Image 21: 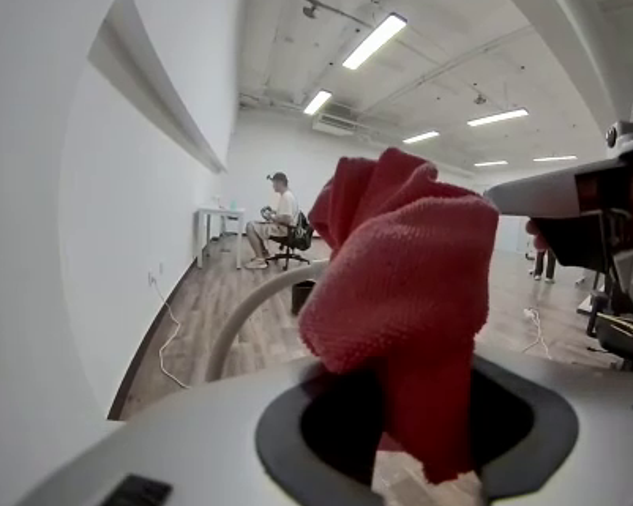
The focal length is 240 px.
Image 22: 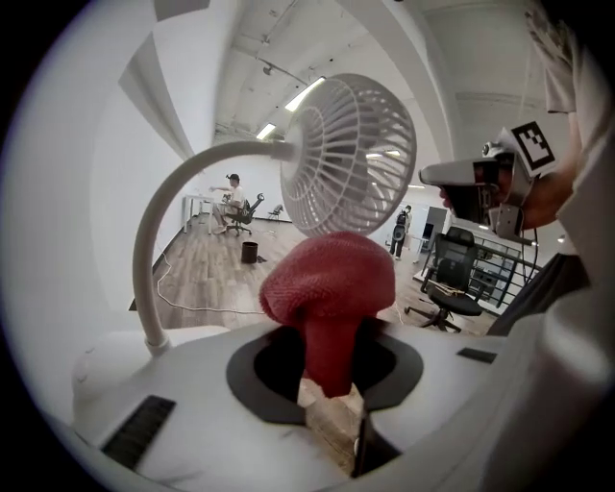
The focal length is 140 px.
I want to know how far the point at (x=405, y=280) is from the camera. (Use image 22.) about 7.9 ft
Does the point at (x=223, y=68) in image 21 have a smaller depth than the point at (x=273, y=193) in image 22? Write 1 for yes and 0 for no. 1
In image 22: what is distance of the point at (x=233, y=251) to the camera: about 6.8 ft
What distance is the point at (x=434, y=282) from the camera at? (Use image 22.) about 4.2 ft
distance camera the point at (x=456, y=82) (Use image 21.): about 9.2 ft
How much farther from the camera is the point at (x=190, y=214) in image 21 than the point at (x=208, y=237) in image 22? 1.8 ft
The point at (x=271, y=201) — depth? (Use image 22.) about 16.7 ft
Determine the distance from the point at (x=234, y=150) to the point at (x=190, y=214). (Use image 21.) about 8.3 ft
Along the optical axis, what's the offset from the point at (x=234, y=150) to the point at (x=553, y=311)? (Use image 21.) about -10.1 ft
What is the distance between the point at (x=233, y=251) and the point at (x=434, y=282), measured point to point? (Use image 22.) about 9.0 ft
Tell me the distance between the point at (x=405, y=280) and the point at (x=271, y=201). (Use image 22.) about 15.9 ft
